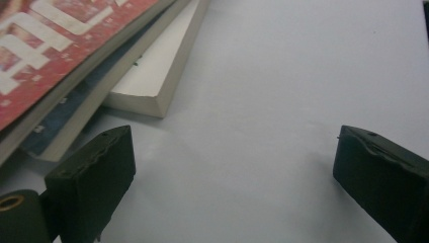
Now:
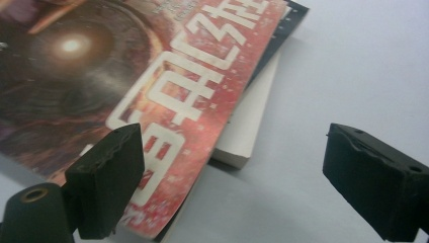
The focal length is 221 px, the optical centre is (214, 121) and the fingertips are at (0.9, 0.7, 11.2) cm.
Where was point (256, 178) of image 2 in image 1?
[181, 125]
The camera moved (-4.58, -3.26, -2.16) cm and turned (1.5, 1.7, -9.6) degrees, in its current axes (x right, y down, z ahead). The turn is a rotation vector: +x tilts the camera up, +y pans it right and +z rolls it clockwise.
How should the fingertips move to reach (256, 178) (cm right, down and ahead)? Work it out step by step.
In image 1: (181, 125)
Lens distortion: small
With the camera's turn undone = (181, 125) rotated by (-1.5, -1.7, 9.6) degrees = (174, 125)
Parallax in x = 174 - 256 = -82 px
Pixels from centre = 174 - 214 = -40 px
Depth = (focal length × move right - pixels from centre × move ahead) / parallax = (221 × (-4.58) - (-40) × (-2.16)) / (-82) = (-1012.18 - 86.4) / (-82) = -1098.58 / (-82) = 13.4 cm
Right of the camera = (x - centre x) × depth / focal length = (256 - 214) × 13.4 / 221 = 2.5 cm
Down from the camera = (y - centre y) × depth / focal length = (178 - 121) × 13.4 / 221 = 3.5 cm
Offset = (right, down, depth) - fingertips = (2.5, 3.5, 13.4) - (0.9, 0.7, 11.2) = (1.6, 2.8, 2.2) cm
If I closed now, would that point be between the fingertips? no
